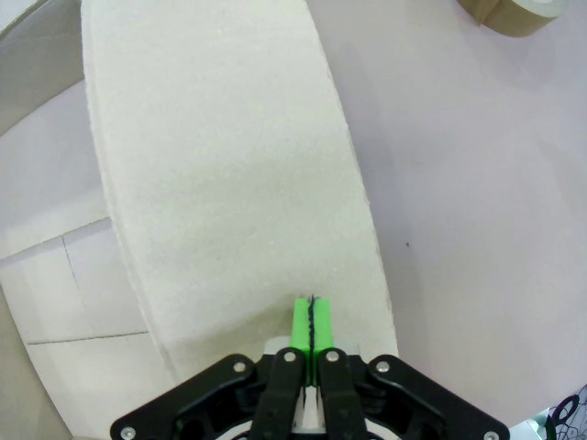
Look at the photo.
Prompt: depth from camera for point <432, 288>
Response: about 23.2 cm

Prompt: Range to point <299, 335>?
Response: about 11.5 cm

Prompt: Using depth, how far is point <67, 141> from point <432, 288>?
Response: about 31.9 cm

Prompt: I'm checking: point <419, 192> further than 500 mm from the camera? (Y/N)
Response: N

